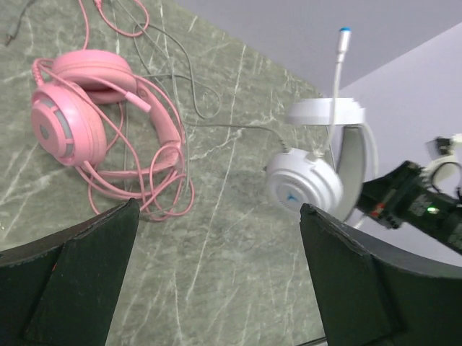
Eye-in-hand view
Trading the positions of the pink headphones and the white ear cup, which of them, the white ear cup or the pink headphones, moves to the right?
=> the pink headphones
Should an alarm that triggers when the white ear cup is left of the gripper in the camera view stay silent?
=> yes
